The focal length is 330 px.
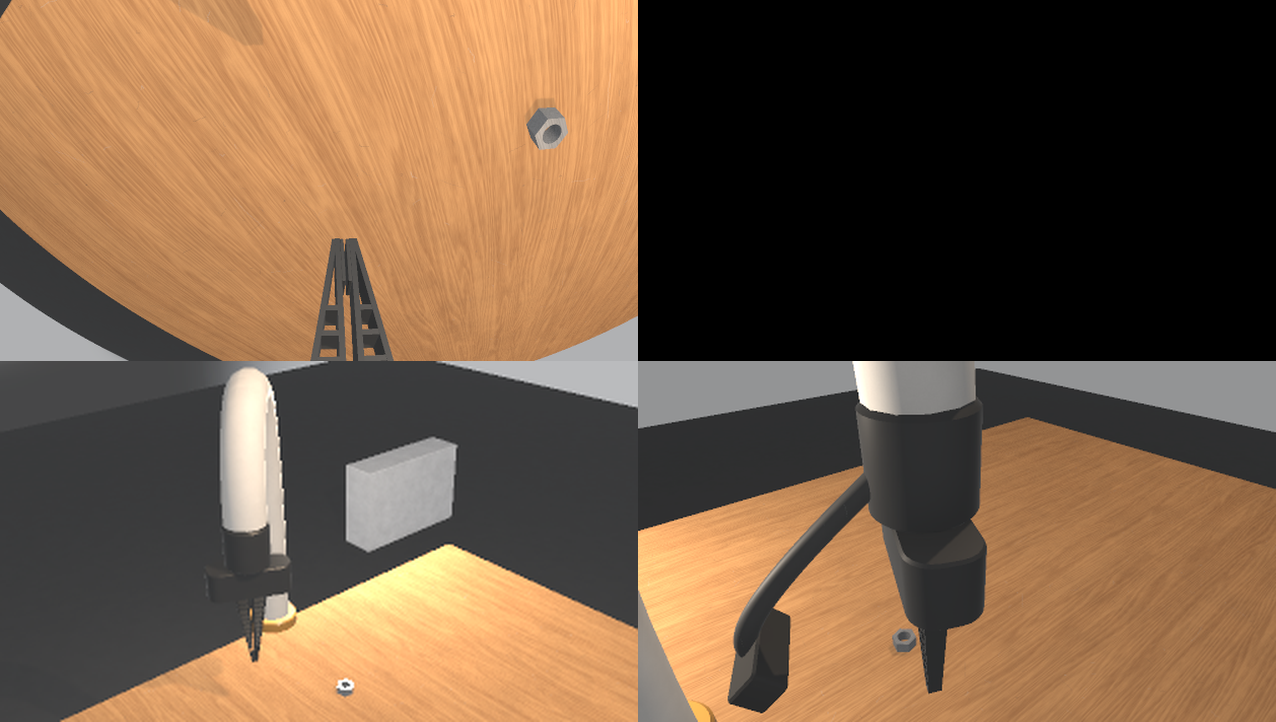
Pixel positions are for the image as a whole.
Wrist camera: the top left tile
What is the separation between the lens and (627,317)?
0.57 meters

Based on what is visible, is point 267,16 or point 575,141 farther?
point 575,141

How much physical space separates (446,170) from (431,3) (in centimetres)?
11.9

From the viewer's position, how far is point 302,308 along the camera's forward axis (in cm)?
37.2

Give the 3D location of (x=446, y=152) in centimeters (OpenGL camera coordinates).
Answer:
(8.6, 1.9, -21.5)

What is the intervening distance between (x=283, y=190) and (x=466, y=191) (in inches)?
5.48

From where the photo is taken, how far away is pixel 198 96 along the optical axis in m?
0.19

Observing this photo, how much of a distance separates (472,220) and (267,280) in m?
0.21

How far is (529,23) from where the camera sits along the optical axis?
0.489 feet

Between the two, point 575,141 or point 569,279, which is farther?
point 569,279

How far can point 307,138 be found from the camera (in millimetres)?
208

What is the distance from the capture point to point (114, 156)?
0.705 ft

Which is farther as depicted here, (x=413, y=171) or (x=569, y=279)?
(x=569, y=279)

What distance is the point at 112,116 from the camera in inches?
7.56

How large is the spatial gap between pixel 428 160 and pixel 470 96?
54 mm

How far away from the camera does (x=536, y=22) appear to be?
0.486ft

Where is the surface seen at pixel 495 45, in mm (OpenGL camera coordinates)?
(101, 77, -161)
